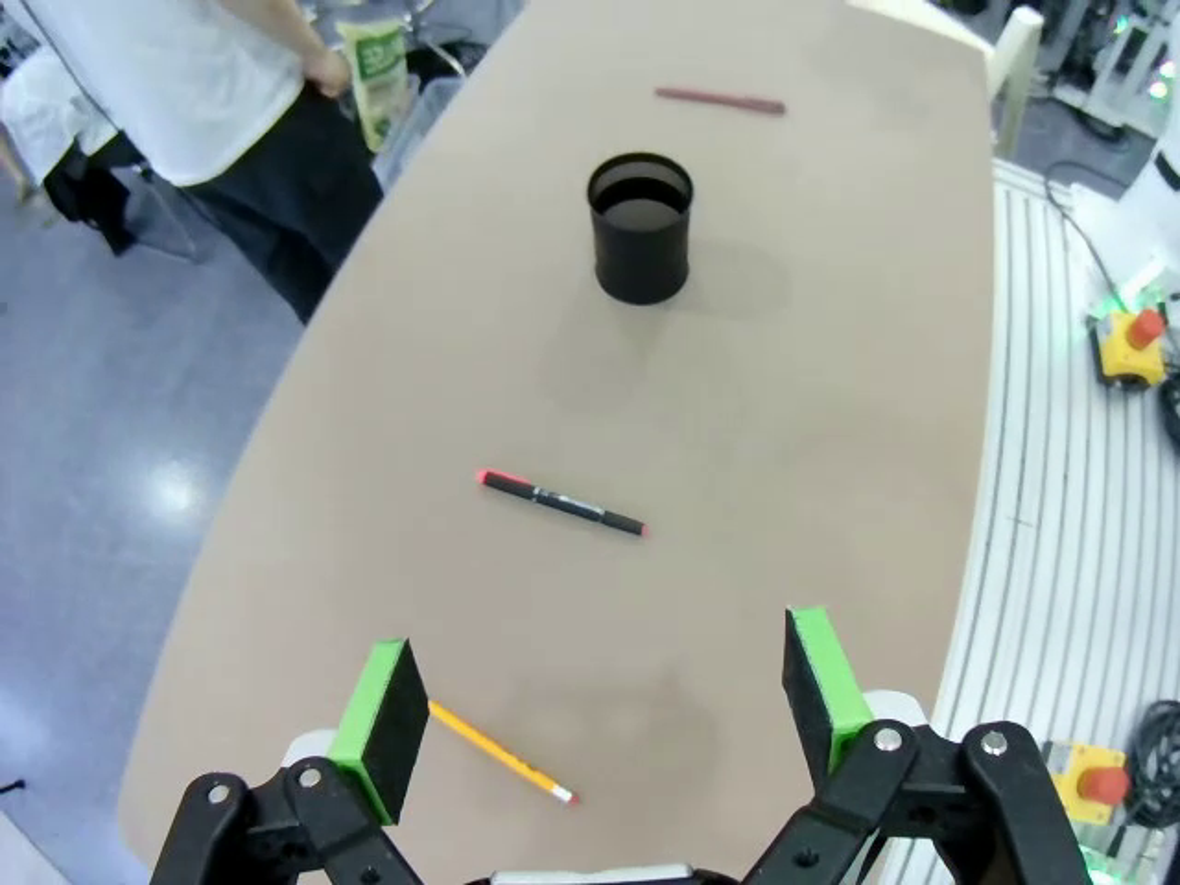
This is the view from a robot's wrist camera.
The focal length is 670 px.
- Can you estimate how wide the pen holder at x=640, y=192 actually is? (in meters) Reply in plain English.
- Edge to edge, the pen holder at x=640, y=192 spans 0.07 meters.
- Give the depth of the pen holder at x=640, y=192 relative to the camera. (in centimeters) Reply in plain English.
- Looking through the camera, the pen holder at x=640, y=192 is about 52 centimeters away.
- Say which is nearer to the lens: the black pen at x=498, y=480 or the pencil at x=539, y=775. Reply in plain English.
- In this photo, of the black pen at x=498, y=480 and the pencil at x=539, y=775, the one closer to the camera is the pencil.
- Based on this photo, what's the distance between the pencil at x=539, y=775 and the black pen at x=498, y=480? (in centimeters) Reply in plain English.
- The estimated distance from the black pen at x=498, y=480 to the pencil at x=539, y=775 is 22 centimeters.
